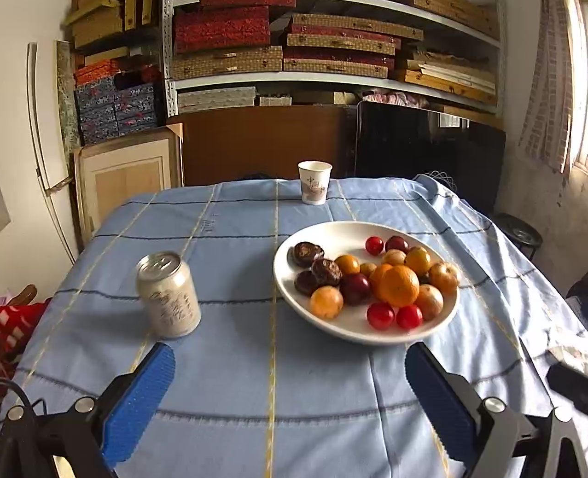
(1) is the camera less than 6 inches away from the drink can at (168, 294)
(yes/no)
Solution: No
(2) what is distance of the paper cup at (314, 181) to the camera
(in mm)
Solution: 592
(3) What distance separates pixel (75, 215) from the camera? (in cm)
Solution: 128.1
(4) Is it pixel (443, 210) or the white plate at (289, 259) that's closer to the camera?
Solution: white plate at (289, 259)
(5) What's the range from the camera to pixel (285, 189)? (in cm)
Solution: 68.8
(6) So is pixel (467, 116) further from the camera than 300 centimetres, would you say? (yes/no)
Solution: No
